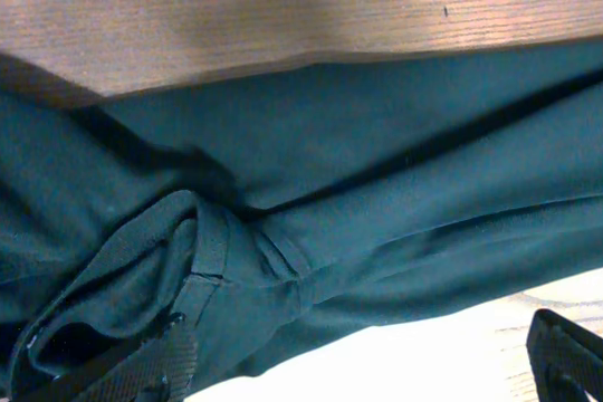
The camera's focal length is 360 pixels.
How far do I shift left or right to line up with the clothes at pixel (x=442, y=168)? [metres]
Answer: 0.054 metres right.
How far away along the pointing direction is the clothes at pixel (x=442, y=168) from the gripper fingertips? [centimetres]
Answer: About 13.6 centimetres.
